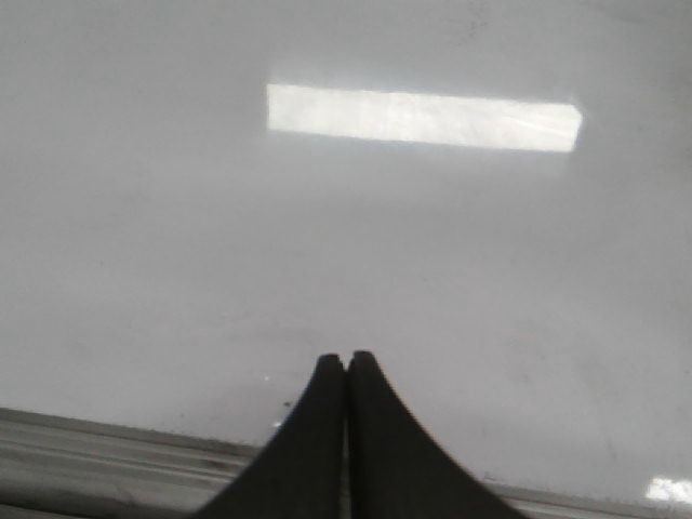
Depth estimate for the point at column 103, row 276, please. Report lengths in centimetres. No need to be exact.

16

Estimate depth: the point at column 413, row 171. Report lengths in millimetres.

170

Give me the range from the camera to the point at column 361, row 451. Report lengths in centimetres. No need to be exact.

8

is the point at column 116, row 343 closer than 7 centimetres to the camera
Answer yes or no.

no

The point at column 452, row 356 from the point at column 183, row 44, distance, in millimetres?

131

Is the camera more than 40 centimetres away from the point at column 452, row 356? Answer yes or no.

no

